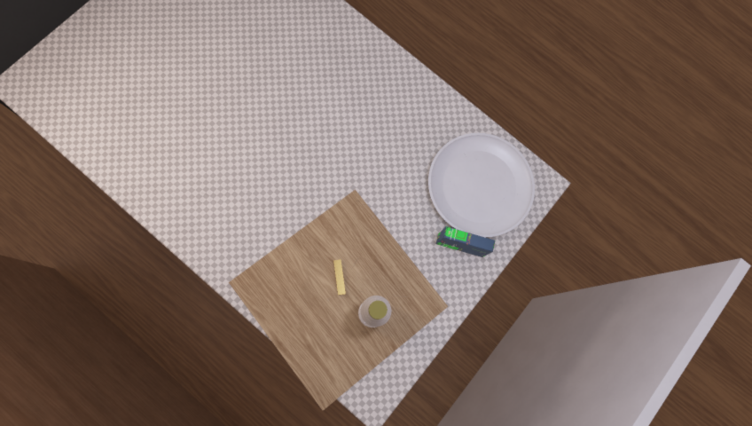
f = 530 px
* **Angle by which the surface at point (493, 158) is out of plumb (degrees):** 88°
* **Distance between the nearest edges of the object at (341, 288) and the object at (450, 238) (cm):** 18.6 centimetres
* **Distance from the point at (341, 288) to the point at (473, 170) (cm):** 35.1 centimetres
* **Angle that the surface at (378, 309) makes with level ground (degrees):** 0°
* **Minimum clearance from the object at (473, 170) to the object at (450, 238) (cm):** 0.9 centimetres
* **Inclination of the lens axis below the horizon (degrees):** 76°
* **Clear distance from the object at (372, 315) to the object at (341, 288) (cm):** 3.5 centimetres
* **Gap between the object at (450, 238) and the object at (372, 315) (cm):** 15.4 centimetres
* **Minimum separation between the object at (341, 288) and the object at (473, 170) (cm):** 20.7 centimetres
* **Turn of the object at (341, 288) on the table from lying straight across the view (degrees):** 82°
